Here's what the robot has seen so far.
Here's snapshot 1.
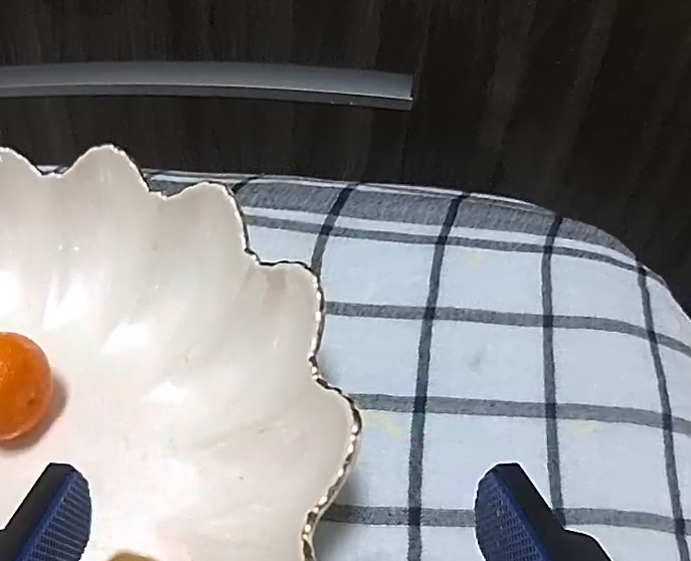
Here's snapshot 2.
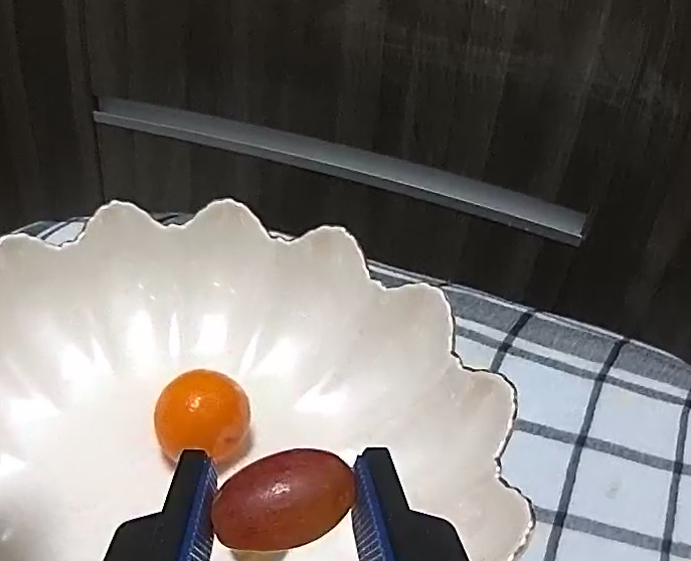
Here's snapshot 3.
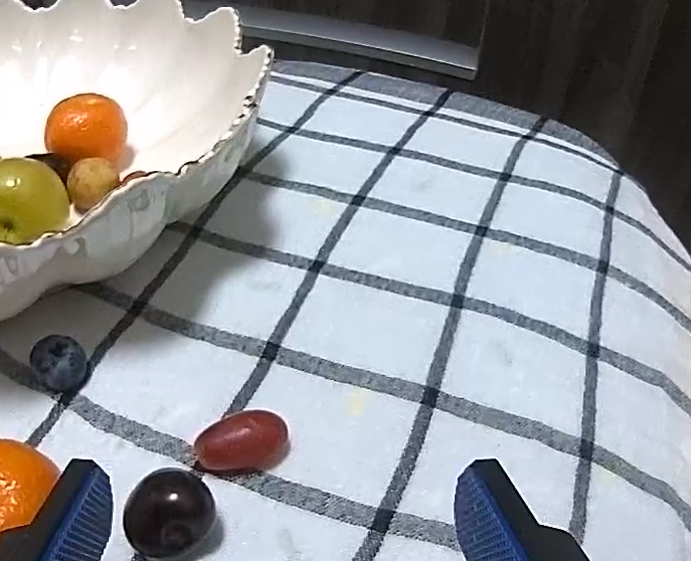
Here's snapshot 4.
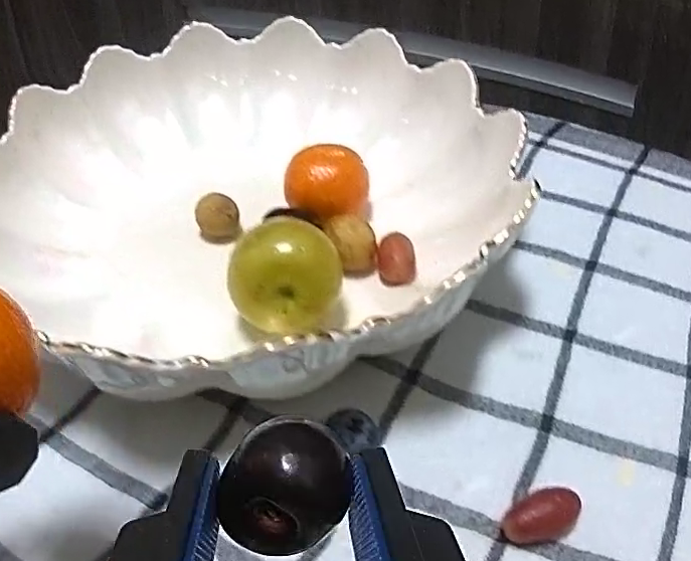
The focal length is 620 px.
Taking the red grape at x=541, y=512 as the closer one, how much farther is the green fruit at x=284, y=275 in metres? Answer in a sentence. The depth offset of the green fruit at x=284, y=275 relative to the red grape at x=541, y=512 is 0.046 m.
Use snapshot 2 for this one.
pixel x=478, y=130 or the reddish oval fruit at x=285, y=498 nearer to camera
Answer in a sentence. Of pixel x=478, y=130 and the reddish oval fruit at x=285, y=498, nearest the camera position is the reddish oval fruit at x=285, y=498.
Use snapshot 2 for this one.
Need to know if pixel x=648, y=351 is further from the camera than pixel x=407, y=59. No.
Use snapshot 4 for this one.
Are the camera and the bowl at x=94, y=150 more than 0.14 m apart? Yes.
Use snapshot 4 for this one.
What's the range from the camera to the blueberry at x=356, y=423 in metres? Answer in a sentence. Seen from the camera, the blueberry at x=356, y=423 lies at a depth of 0.226 m.
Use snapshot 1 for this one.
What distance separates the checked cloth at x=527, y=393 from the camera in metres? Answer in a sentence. The z-distance from the camera to the checked cloth at x=527, y=393 is 0.280 m.
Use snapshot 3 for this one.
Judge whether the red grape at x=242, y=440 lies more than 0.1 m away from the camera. Yes.
